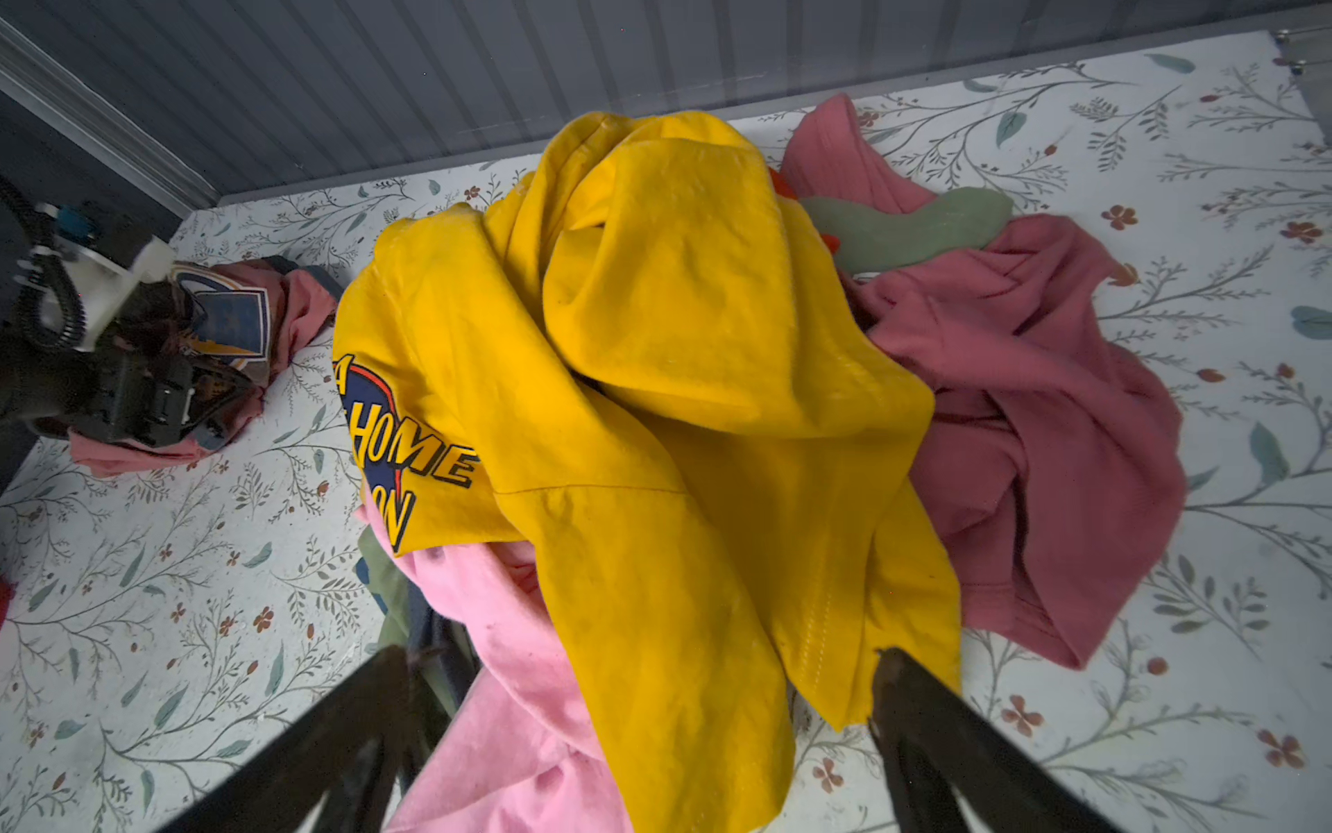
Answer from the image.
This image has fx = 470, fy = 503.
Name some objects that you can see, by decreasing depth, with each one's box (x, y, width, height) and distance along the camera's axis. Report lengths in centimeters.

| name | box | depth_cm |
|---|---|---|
| red cloth | [70, 260, 266, 218] | 45.0 |
| olive green cloth | [799, 187, 214, 88] | 28.7 |
| red cloth | [782, 95, 404, 573] | 18.8 |
| yellow shirt | [333, 113, 627, 720] | 17.7 |

